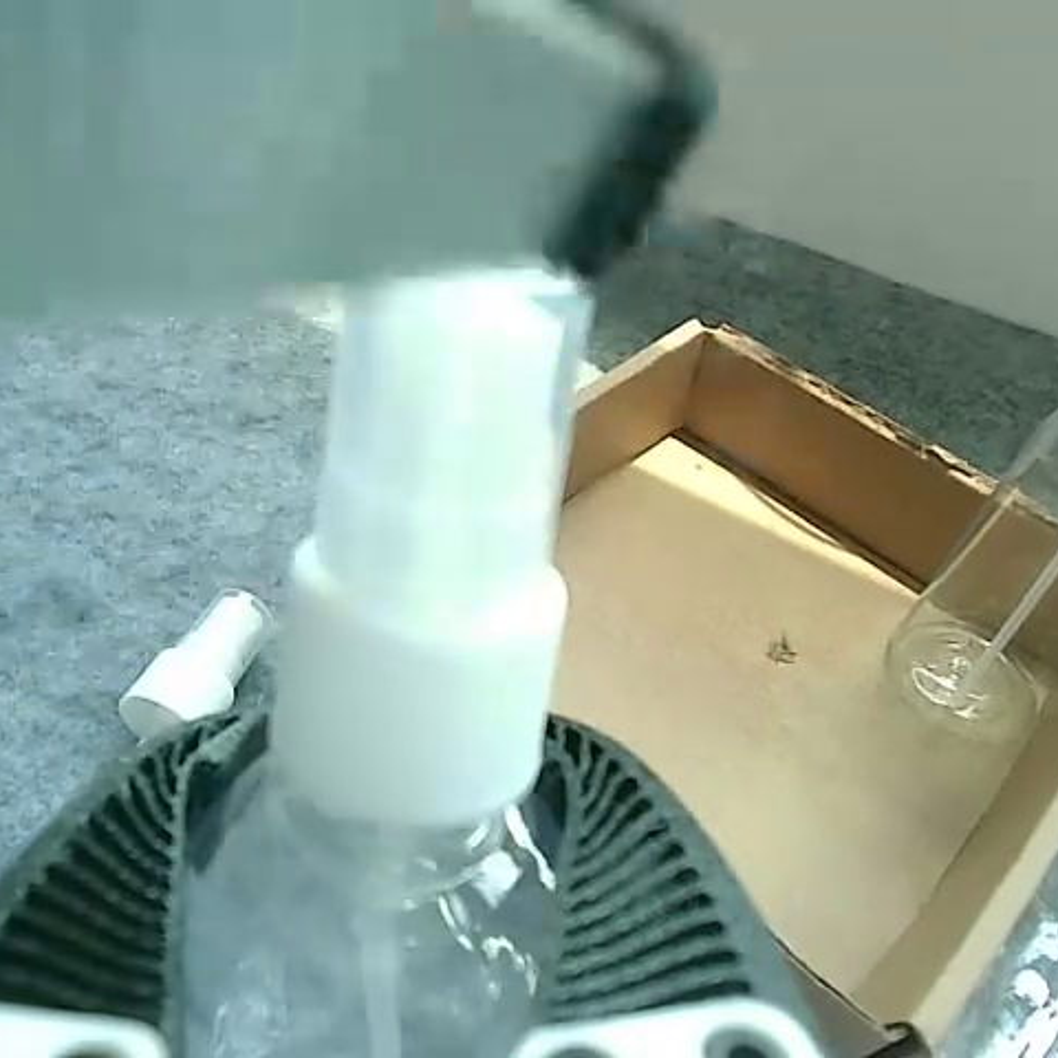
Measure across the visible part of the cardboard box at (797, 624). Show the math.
True size: about 16.2 cm
Opposite edges: (595, 381), (1026, 900)
Size in the image = sqrt((1026 - 595)^2 + (900 - 381)^2) = 675 px
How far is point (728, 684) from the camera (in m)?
0.270
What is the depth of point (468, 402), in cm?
8.3
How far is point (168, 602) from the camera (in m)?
0.273
